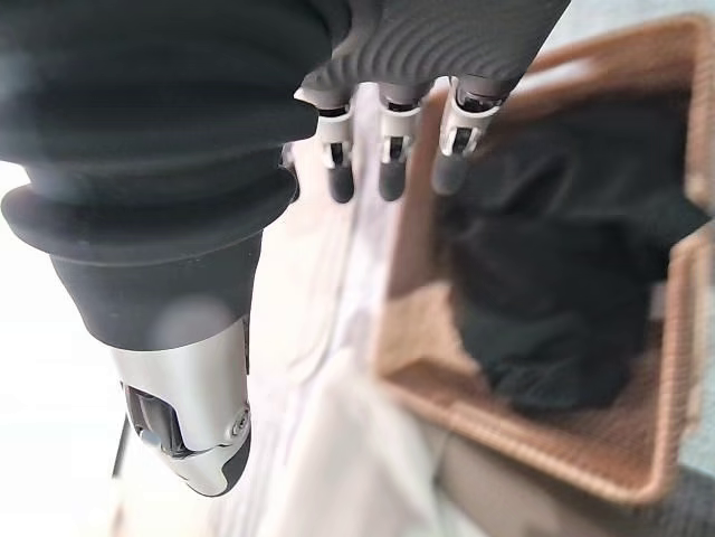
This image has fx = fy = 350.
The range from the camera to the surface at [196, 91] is 1.7 inches.
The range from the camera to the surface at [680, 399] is 9.2 inches.
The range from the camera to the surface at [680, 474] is 14.1 inches.
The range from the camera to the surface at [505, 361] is 13.6 inches.
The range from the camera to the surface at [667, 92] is 12.6 inches.
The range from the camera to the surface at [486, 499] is 12.2 inches.
